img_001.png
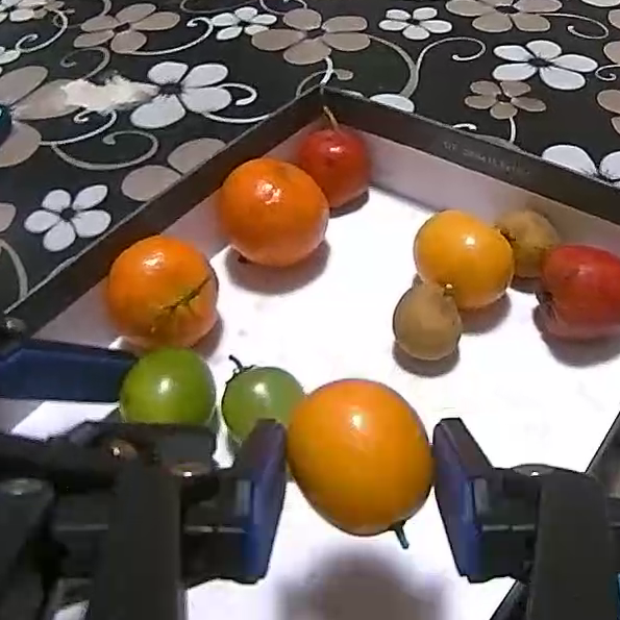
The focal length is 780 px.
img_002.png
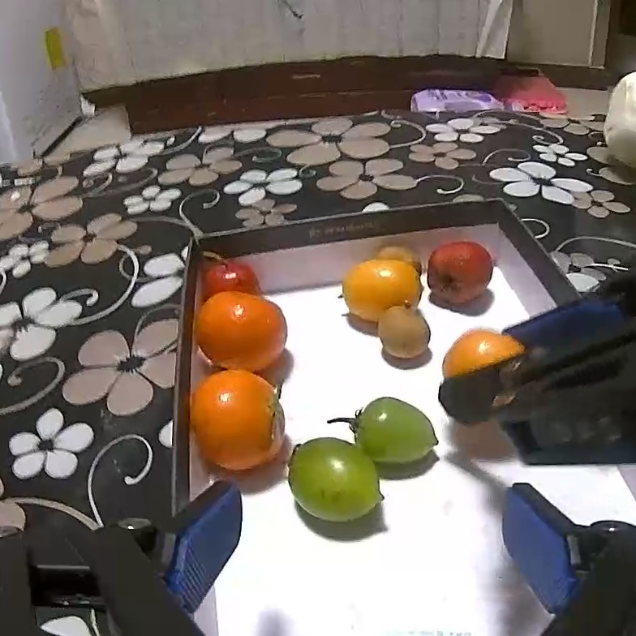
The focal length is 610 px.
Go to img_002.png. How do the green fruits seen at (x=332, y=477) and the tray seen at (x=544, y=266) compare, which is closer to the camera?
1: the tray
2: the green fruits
2
